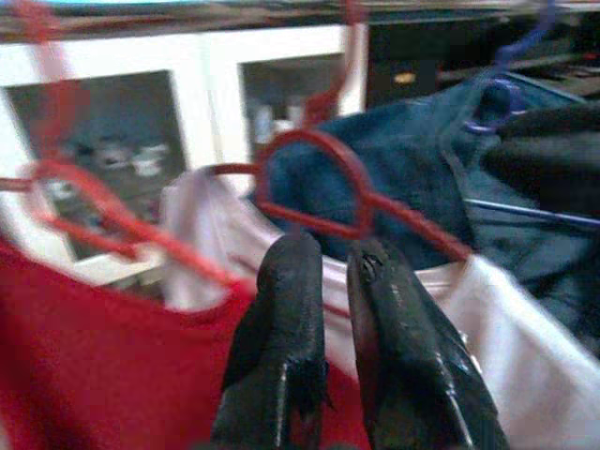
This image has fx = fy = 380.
> What's the depth to pixel (232, 229)? Roughly is fine. Spell it out.
thirty centimetres
> farther from camera: pixel (263, 295) than pixel (251, 125)?
no
> Find the depth of pixel (274, 341). Roughly is fine. Spell it out.
six centimetres
> Am I right that pixel (267, 129) is closer to the camera than pixel (229, 375), or not?
no
> Find the distance between pixel (477, 323) and the camera. Roughly is fine. Spell it out.
twenty-three centimetres
> Measure the straight-line distance from pixel (263, 295) to pixel (267, 129). Roughly is fine. Spell it out.
seventy-nine centimetres
